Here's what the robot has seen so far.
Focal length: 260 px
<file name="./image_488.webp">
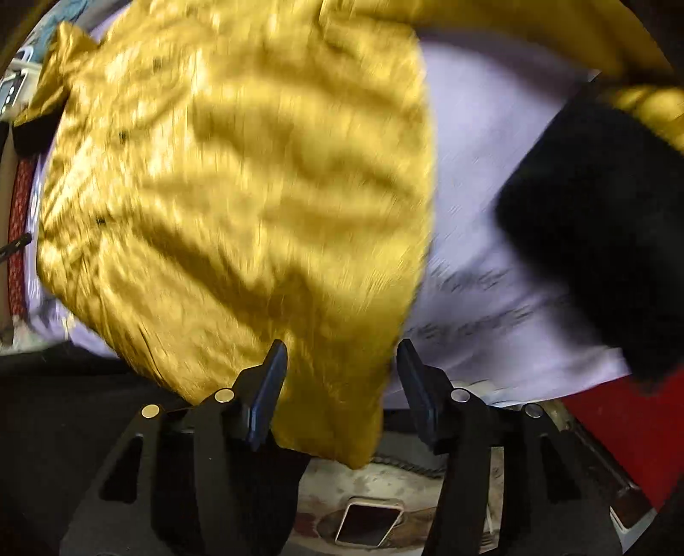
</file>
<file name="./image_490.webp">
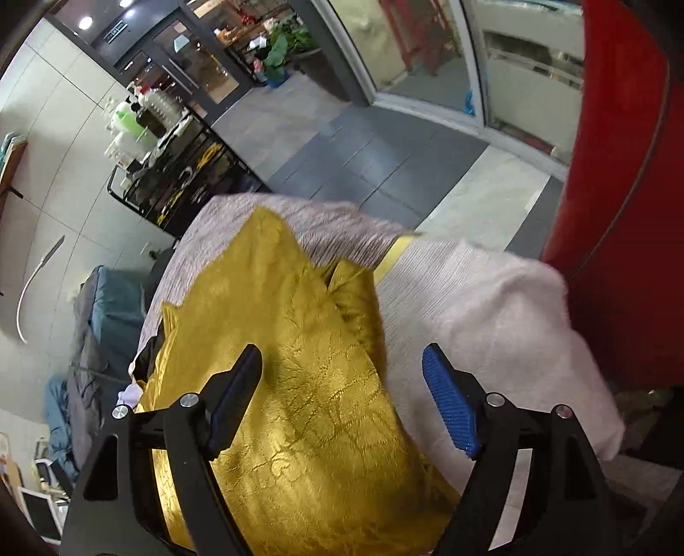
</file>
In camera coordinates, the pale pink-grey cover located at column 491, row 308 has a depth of 0.143 meters.
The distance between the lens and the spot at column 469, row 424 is 0.062 meters.
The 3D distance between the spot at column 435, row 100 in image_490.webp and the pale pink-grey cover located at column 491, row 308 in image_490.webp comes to 1.604 meters.
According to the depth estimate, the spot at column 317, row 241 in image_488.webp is 0.133 meters from the camera.
